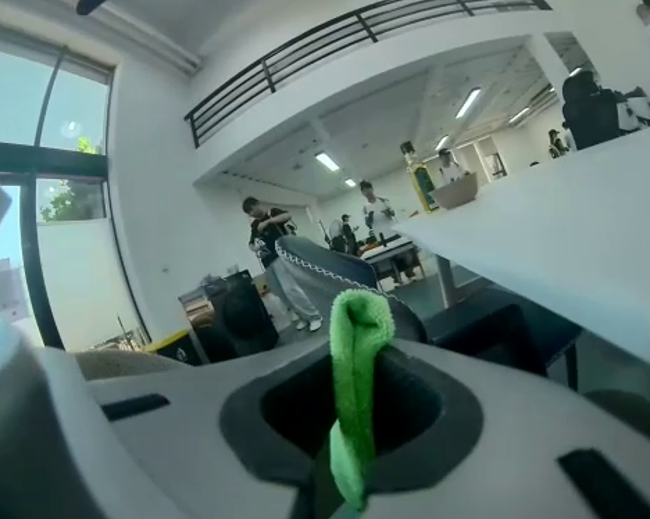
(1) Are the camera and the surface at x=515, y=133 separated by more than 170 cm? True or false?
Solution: True.
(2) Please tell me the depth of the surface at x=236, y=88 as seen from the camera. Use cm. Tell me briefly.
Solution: From the viewpoint of this photo, the surface at x=236, y=88 is 237.0 cm away.
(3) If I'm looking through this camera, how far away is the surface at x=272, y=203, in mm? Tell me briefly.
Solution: Looking through the camera, the surface at x=272, y=203 is about 4527 mm away.
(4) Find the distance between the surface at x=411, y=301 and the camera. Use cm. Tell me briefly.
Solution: The estimated depth of the surface at x=411, y=301 from the camera is 171.1 cm.
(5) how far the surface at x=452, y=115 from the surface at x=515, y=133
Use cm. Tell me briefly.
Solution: Measured in 3D, the distance from the surface at x=452, y=115 to the surface at x=515, y=133 is 225.0 cm.
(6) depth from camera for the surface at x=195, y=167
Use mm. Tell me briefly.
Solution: From the lens, the surface at x=195, y=167 is about 2668 mm away.
